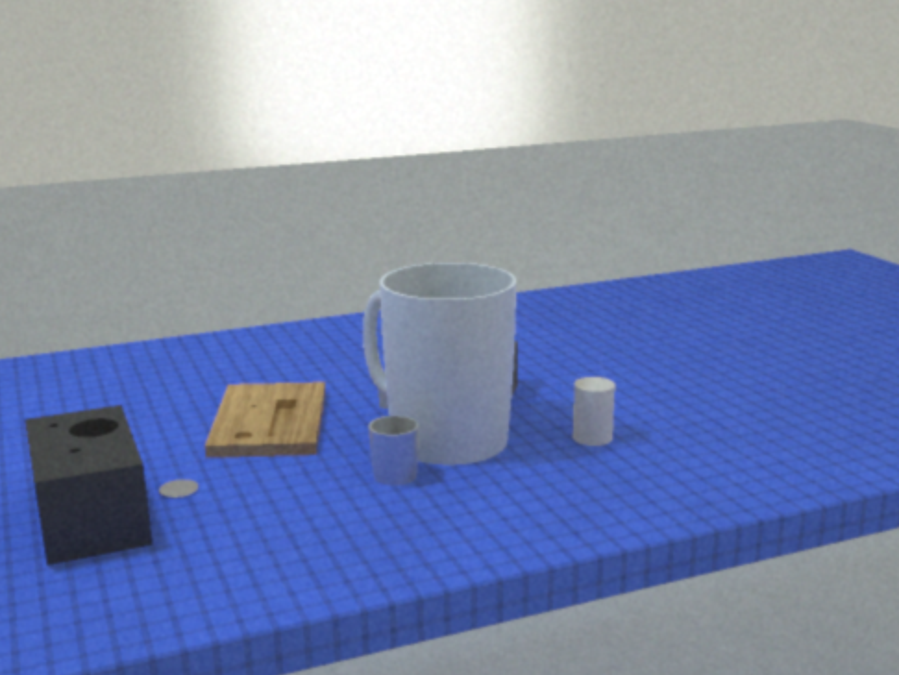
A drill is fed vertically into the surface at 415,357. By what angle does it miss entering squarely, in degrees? roughly 88 degrees
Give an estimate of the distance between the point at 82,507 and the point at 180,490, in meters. roughly 0.093 m
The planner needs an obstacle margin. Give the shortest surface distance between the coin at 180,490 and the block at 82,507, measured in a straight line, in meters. roughly 0.014 m
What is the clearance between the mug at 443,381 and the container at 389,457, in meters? roughly 0.008 m
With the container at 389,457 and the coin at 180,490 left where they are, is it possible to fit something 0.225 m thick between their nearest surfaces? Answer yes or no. no
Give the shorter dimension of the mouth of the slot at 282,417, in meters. roughly 0.015 m
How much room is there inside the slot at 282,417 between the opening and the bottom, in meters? roughly 0.007 m
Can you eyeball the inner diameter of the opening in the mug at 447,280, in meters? roughly 0.088 m
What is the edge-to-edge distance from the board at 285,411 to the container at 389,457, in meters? roughly 0.050 m
